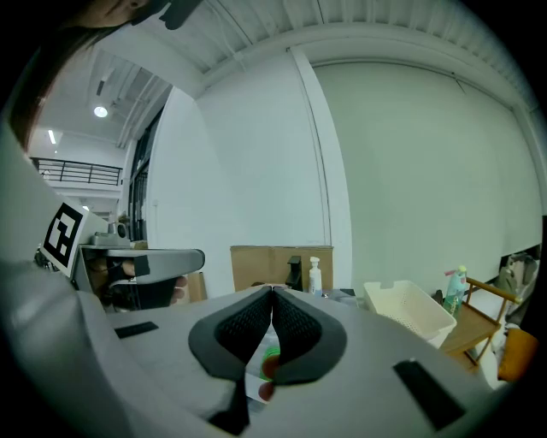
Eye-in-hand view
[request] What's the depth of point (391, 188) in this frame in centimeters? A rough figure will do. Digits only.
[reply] 61
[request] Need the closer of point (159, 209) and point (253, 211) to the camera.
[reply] point (253, 211)
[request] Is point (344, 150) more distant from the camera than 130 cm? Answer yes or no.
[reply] No
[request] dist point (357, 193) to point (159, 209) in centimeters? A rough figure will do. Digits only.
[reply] 201
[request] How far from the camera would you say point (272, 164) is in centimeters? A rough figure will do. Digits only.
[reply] 72
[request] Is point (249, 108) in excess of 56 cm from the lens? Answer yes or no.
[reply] Yes
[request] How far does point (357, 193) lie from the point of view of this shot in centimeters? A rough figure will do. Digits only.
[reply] 70
